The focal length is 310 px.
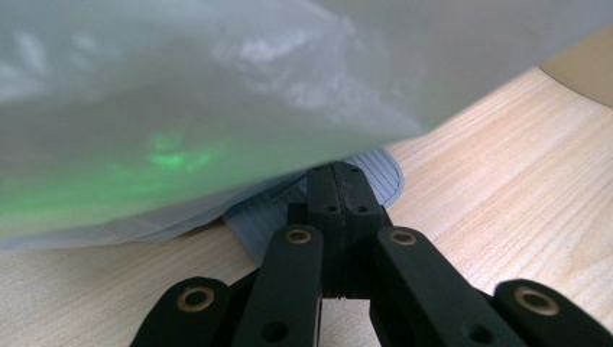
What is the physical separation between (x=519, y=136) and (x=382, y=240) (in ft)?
0.462

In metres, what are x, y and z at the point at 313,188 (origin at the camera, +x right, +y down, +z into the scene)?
(0.002, 0.004, 0.091)

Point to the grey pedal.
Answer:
[372,177]

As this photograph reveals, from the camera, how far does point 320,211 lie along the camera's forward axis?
79mm

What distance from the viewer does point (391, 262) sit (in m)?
0.065

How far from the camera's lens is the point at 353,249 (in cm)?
7.9

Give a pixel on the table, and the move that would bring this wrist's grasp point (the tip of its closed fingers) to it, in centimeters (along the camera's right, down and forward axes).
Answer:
[508,180], offset (8.7, -0.4, 3.6)

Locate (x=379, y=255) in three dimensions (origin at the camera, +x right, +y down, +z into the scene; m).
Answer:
(0.016, 0.018, 0.070)

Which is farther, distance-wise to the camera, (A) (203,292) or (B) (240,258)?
(B) (240,258)

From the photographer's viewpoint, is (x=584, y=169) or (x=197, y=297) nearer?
(x=197, y=297)

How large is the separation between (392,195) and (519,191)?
70 mm

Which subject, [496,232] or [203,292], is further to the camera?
[496,232]

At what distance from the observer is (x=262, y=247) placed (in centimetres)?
9.8

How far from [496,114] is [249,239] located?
154 millimetres

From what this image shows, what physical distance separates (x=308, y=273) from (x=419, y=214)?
0.272 ft

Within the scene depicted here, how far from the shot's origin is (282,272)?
6.1cm

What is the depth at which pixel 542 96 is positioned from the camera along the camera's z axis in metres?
0.190

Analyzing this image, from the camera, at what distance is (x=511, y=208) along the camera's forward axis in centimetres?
14.0

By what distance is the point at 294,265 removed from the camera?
0.208ft
